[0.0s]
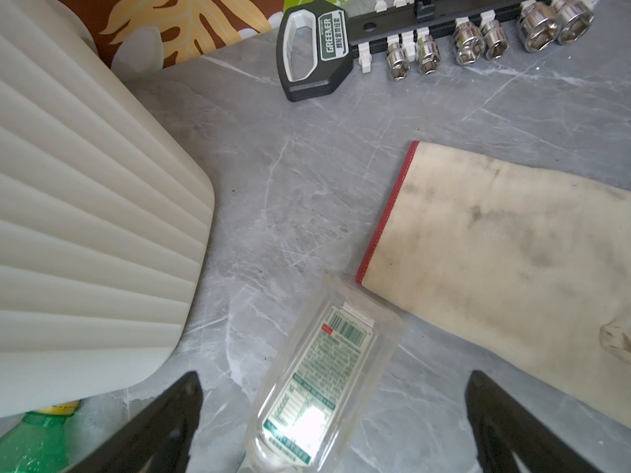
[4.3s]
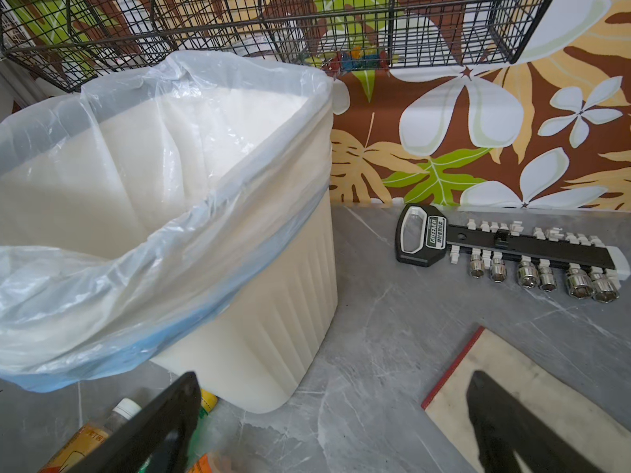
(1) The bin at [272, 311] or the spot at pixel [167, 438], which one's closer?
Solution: The spot at pixel [167, 438], it seems.
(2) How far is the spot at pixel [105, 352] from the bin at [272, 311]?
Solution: 107 mm
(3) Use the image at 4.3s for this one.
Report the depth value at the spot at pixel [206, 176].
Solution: Close to 354 mm.
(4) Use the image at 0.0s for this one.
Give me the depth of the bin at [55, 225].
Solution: Depth: 134 mm.
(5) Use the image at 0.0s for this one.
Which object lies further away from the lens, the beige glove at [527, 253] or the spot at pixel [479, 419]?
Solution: the beige glove at [527, 253]
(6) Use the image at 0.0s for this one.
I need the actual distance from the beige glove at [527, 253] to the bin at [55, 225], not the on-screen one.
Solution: About 274 mm.
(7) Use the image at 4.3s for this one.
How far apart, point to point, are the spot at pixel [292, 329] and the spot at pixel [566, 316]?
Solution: That's roughly 368 mm.
